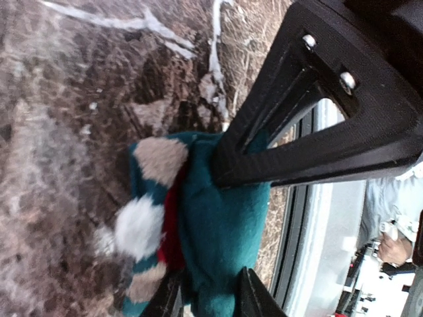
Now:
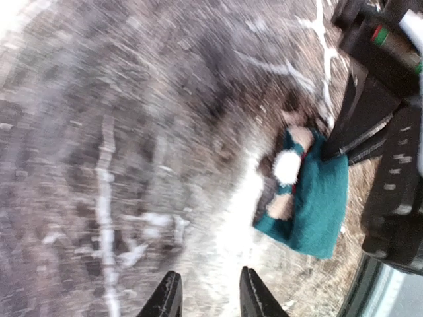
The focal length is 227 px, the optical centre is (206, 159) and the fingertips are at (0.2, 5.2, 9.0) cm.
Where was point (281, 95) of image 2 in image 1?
[133, 74]
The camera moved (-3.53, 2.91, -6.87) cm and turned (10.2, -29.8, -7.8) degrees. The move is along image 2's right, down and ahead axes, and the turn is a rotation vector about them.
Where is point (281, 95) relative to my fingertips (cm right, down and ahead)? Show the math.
Match in image 1: (133, 74)
Lens distortion: significant, but it mostly cancels in the depth
Corrected for the turn = (133, 74) rotated by (-10.2, 29.8, 7.8) degrees = (263, 119)
Parallax in y = 119 - 95 = 24 px
Pixels from centre = 119 - 159 = -40 px
Depth = (focal length * move down - pixels from centre * move ahead) / parallax = (227 * 2.91 - (-40) * (-6.87)) / 24 = (660.57 - 274.8) / 24 = 385.77 / 24 = 16.1 cm
Right of the camera: about 5.7 cm
Down from the camera: about -4.8 cm
Offset = (right, down, depth) - fingertips = (5.7, -4.8, 16.1) - (0.2, 5.2, 9.0) = (5.5, -10.0, 7.1) cm
Between the fingers? no
